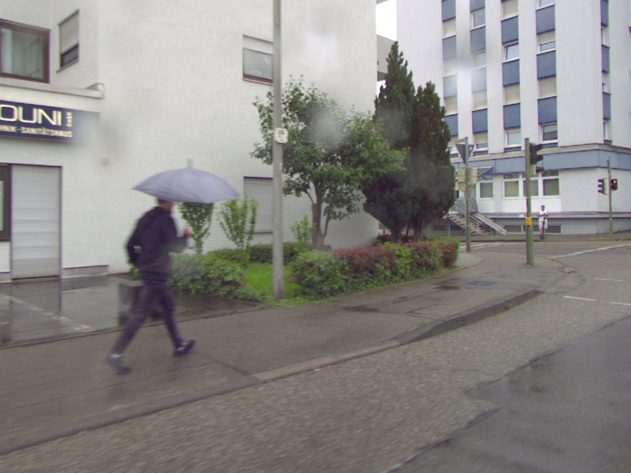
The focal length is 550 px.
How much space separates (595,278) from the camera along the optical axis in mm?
11959

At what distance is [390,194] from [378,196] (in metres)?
0.65

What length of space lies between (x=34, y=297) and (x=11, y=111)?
10.8ft

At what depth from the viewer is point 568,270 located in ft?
44.9

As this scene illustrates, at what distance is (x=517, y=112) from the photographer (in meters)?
37.5

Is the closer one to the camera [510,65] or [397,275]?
[397,275]

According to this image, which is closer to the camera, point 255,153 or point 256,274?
point 256,274

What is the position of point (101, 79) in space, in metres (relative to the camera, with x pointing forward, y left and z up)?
(10.43, 4.32, 3.04)

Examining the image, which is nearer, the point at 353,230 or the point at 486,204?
the point at 353,230

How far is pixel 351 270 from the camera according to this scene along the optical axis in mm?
9512

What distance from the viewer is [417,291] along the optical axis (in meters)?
9.10

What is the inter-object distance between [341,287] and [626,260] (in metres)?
10.7

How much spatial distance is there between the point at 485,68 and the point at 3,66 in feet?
111

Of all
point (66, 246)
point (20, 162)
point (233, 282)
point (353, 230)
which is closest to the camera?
point (233, 282)

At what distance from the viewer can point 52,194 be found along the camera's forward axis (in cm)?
983

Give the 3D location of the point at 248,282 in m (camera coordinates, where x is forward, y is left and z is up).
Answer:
(9.10, 1.13, -0.73)

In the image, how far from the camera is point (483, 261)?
1445 cm

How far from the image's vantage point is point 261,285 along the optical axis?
29.5ft

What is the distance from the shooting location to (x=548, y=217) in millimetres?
34813

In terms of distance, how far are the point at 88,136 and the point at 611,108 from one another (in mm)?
33572

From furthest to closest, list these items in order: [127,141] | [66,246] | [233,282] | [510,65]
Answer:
1. [510,65]
2. [127,141]
3. [66,246]
4. [233,282]

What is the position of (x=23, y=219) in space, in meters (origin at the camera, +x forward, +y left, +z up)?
(9.43, 5.35, 0.28)

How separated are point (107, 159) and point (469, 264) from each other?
863 centimetres
